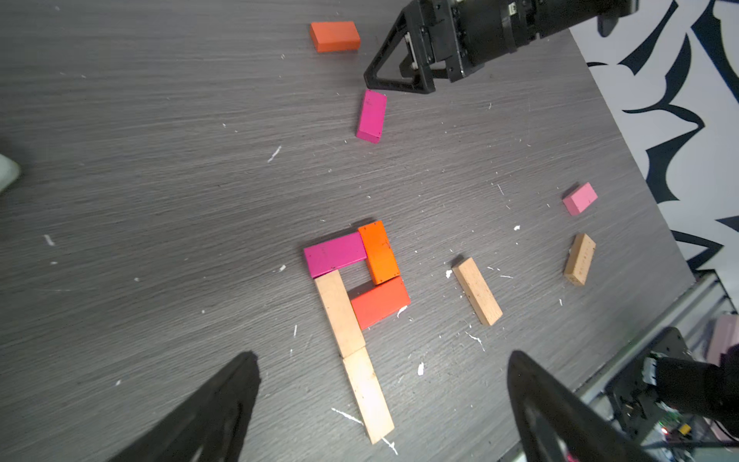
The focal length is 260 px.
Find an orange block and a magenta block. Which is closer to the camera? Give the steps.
Orange block: at (335, 35), depth: about 33.1 cm
Magenta block: at (335, 254), depth: about 26.3 cm
Depths: 26.3 < 33.1
Closer to the camera: magenta block
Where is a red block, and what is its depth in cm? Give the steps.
Position in the image: (386, 299)
Endpoints: (356, 315), (405, 288)
Size in the image = sqrt((405 - 356)^2 + (315 - 288)^2) = 56 px
Actual size: about 5.9 cm
Distance = focal length * actual size / size in the image = 260 * 5.9 / 56 = 27.4 cm
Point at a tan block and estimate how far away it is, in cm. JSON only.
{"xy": [468, 275], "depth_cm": 30.9}
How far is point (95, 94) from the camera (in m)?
0.241
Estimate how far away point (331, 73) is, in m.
0.334
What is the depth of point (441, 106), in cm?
38.6
